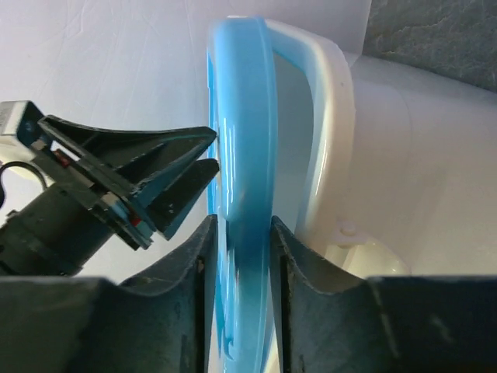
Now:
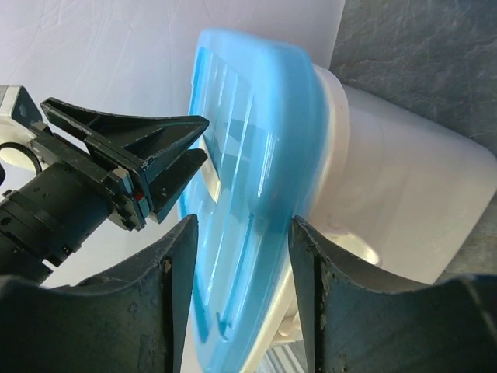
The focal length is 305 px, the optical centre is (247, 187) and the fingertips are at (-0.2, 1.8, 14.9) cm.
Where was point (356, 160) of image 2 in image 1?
[371, 147]
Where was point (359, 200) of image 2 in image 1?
[383, 199]
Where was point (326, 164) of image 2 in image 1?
[325, 157]
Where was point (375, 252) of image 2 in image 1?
[400, 261]
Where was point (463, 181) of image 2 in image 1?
out of view
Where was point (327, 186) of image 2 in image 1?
[329, 185]
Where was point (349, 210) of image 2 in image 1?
[369, 212]
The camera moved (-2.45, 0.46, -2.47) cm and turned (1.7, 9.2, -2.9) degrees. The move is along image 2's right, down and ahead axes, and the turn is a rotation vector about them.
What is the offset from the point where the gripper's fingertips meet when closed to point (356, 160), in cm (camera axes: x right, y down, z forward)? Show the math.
In image 1: (371, 147)
Lens distortion: small
Without the rotation = (371, 147) rotated by (-1.7, -9.2, 2.9) degrees = (318, 163)
Shift in x = 318 − 356 = -38 px
Pixels from centre = 318 − 247 = 71 px
Depth = (focal length × move right − pixels from centre × move ahead) ÷ shift = (305 × (-2.45) − 71 × (-2.47)) ÷ (-38) = (-747.25 − (-175.37)) ÷ (-38) = -571.88 ÷ (-38) = 15.0 cm
Right of the camera = (x − centre x) × depth ÷ focal length = (356 − 247) × 15.0 ÷ 305 = 5.4 cm
Down from the camera = (y − centre y) × depth ÷ focal length = (160 − 187) × 15.0 ÷ 305 = -1.3 cm
From the fingertips = (right, down, depth) − fingertips = (5.4, -1.3, 15.0) − (-0.2, 1.8, 14.9) = (5.6, -3.1, 0.1) cm
Between the fingers? no
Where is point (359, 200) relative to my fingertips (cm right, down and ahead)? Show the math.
In image 1: (383, 199)
Lens distortion: small
Without the rotation = (383, 199) rotated by (-1.7, -9.2, 2.9) degrees = (327, 212)
Shift in x = 327 − 359 = -32 px
Pixels from centre = 327 − 247 = 80 px
Depth = (focal length × move right − pixels from centre × move ahead) ÷ shift = (305 × (-2.45) − 80 × (-2.47)) ÷ (-32) = (-747.25 − (-197.6)) ÷ (-32) = -549.65 ÷ (-32) = 17.2 cm
Right of the camera = (x − centre x) × depth ÷ focal length = (359 − 247) × 17.2 ÷ 305 = 6.3 cm
Down from the camera = (y − centre y) × depth ÷ focal length = (200 − 187) × 17.2 ÷ 305 = 0.7 cm
From the fingertips = (right, down, depth) − fingertips = (6.3, 0.7, 17.2) − (-0.2, 1.8, 14.9) = (6.5, -1.1, 2.3) cm
Between the fingers? no
